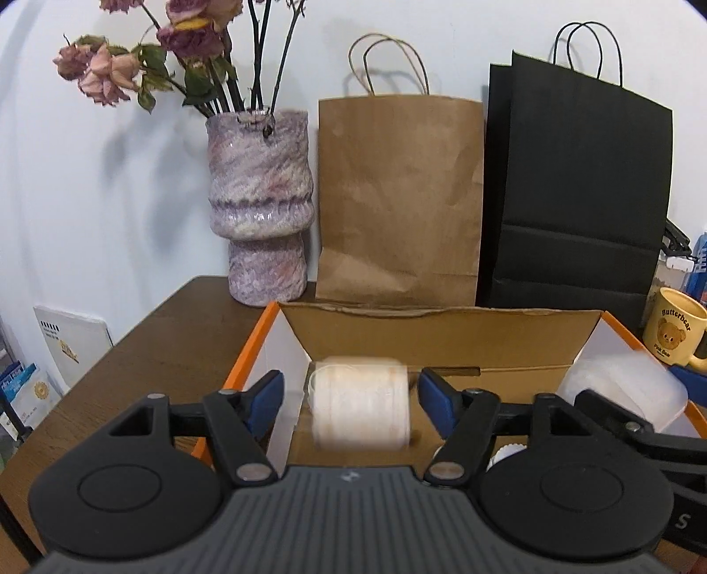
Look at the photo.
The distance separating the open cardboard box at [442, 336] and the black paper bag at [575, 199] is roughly 22.6 cm.
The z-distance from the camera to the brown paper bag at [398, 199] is 37.6 cm.
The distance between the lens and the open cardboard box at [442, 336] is 28.7 cm.
